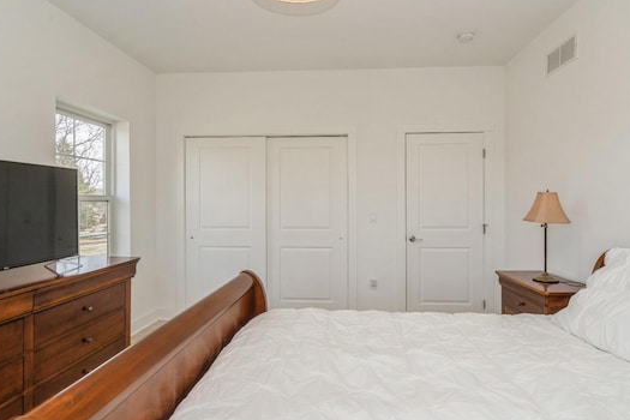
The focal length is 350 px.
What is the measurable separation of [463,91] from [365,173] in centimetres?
127

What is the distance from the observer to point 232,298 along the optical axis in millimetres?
1732

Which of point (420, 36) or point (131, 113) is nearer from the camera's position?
point (420, 36)

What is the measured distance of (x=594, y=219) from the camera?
7.01ft

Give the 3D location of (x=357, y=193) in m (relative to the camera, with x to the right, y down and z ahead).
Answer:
(0.44, -0.17, 3.60)

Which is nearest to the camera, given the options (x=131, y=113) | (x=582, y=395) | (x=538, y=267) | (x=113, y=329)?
(x=582, y=395)

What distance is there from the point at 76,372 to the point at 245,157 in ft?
7.59

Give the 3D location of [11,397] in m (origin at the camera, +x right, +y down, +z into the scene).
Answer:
(-1.37, 0.85, 1.66)

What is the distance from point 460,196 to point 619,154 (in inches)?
62.8

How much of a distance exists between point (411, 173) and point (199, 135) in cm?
224

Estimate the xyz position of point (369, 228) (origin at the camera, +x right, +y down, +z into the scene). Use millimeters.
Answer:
(564, 189, 3603)

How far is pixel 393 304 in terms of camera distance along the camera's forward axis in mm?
3578

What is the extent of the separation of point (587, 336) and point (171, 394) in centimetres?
160

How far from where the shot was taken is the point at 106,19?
2669 millimetres

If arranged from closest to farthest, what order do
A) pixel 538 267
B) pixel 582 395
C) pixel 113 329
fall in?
pixel 582 395
pixel 113 329
pixel 538 267

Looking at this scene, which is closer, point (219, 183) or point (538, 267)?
point (538, 267)

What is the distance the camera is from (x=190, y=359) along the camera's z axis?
1305mm

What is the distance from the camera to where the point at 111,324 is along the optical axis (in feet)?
7.65

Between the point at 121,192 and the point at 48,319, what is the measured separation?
5.67 feet

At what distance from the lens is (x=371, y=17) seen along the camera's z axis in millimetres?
2546

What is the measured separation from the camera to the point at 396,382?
114 cm

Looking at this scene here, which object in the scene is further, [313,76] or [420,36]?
[313,76]

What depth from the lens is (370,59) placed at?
328 centimetres
